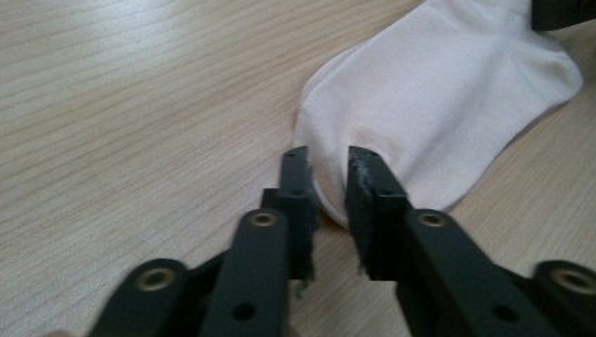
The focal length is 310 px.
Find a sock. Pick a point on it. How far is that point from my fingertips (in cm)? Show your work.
Where the fingertips would meet: at (324, 188), depth ≈ 11.4 cm
Sock: at (428, 96), depth ≈ 13.2 cm
Ahead = object depth - fingertip depth = 13.2 - 11.4 = 1.8 cm
Right of the fingertips ≈ 4.7 cm
Down from the fingertips ≈ -3.9 cm
Distance = √(ahead² + right² + down²) = √(1.8² + 4.7² + (-3.9)²) = 6.4 cm
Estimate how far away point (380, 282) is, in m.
0.108
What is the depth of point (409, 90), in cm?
13.3
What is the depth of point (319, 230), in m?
0.105
